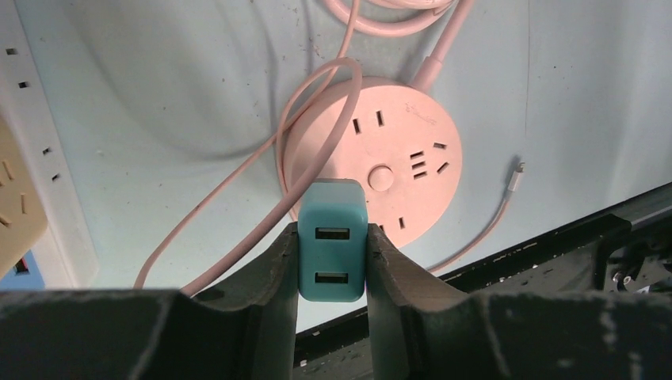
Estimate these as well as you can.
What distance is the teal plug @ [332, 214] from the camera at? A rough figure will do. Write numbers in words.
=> twelve centimetres
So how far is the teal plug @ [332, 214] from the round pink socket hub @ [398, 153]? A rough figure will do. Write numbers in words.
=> eight centimetres
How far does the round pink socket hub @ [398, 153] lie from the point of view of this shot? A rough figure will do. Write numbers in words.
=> eighteen centimetres
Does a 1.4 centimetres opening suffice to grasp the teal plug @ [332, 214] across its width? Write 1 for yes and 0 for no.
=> 0
